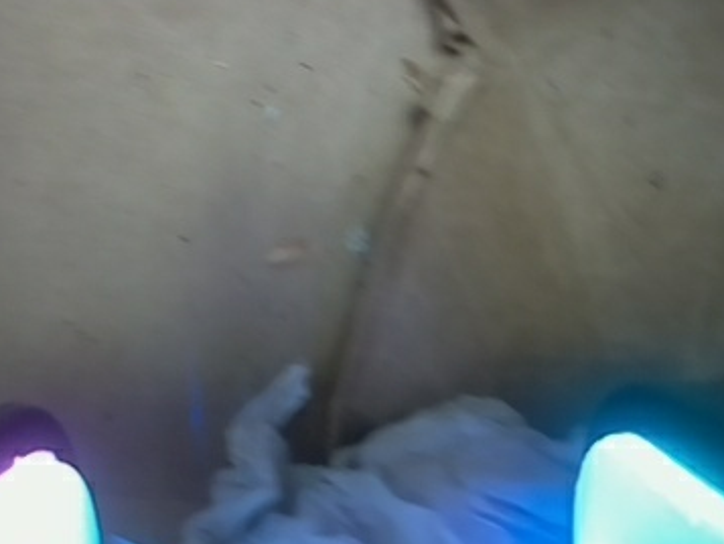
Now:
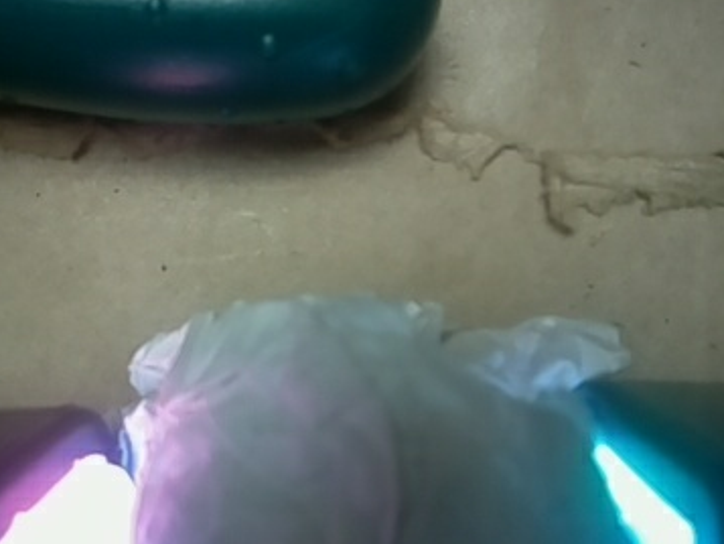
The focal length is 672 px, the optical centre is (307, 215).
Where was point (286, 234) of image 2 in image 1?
out of view
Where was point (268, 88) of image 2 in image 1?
out of view
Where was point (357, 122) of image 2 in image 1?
out of view
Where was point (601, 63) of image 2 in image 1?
out of view
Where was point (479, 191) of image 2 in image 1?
out of view
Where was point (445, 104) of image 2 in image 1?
out of view
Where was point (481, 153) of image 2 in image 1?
out of view
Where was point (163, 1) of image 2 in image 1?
out of view
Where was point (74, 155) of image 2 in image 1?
out of view
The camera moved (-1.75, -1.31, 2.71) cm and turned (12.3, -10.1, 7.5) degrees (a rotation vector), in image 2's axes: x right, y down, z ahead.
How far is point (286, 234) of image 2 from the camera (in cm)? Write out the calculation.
Same point in image 1: out of view, so can't triangulate
Depth ≈ 7.2 cm
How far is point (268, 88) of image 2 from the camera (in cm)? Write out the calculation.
Same point in image 1: out of view, so can't triangulate
Depth ≈ 5.7 cm
